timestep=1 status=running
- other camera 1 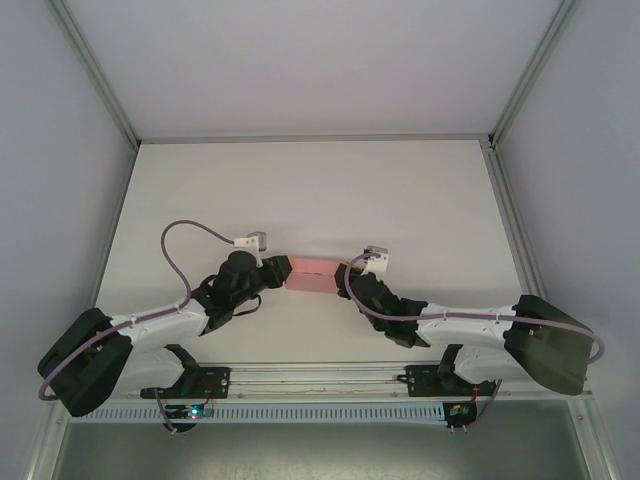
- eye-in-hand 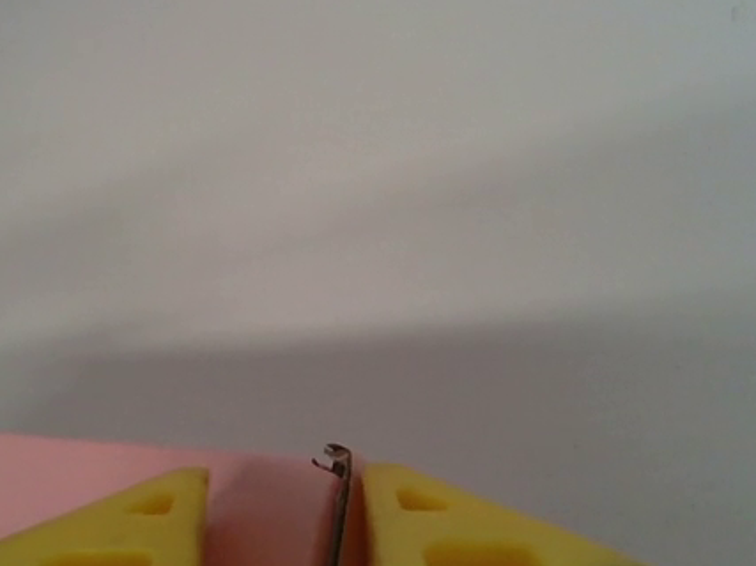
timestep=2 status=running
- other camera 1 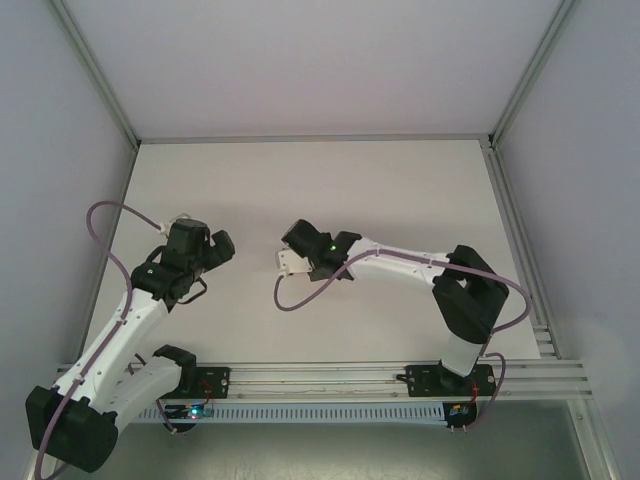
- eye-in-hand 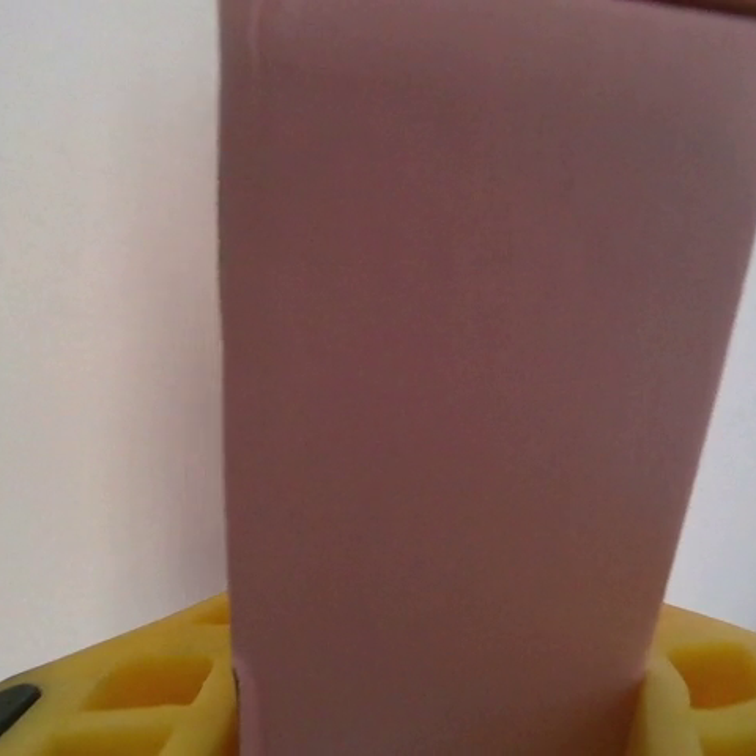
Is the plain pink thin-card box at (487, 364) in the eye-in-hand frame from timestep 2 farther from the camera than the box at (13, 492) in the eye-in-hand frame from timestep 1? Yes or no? no
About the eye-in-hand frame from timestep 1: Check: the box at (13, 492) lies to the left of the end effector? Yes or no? yes
